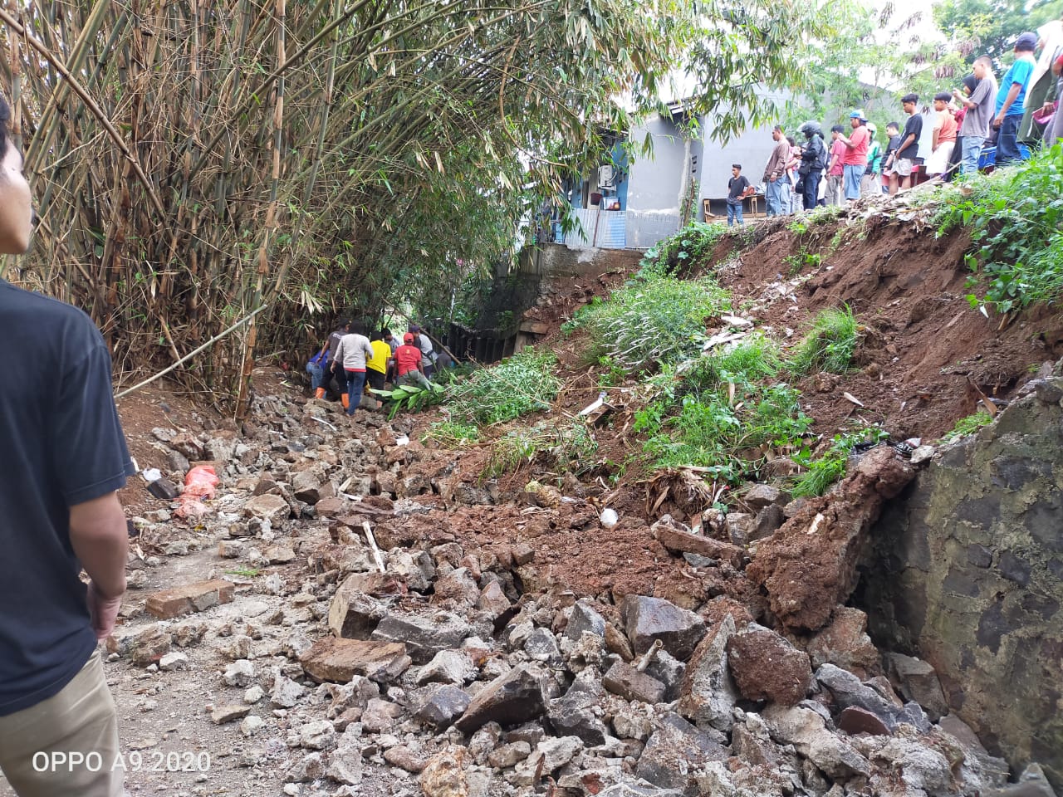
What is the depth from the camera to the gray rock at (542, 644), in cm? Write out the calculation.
Opposite edges: (542, 627), (542, 662)
Physical size across the view ≈ 14.4 cm
Apparent size = 662 - 627 = 35 px
Focal length ≈ 720 px
Depth = focal length × physical size / apparent size = 720 × 14.4 / 35 = 296.2 cm
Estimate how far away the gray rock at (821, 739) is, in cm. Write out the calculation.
Opposite edges: (768, 706), (866, 775)
Physical size across the view ≈ 39.4 cm
Apparent size = √((866 - 768)² + (775 - 706)²) = 120 px
Depth = focal length × physical size / apparent size = 720 × 39.4 / 120 = 236.4 cm
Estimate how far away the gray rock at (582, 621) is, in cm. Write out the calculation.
Opposite edges: (565, 628), (605, 627)
Physical size across the view ≈ 16.7 cm
Apparent size = √((605 - 565)² + (628 - 627)²) = 40 px
Depth = focal length × physical size / apparent size = 720 × 16.7 / 40 = 300.6 cm
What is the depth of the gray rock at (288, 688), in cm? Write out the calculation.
Opposite edges: (270, 692), (305, 691)
Physical size across the view ≈ 13.3 cm
Apparent size = √((305 - 270)² + (692 - 691)²) = 35 px
Depth = focal length × physical size / apparent size = 720 × 13.3 / 35 = 273.6 cm
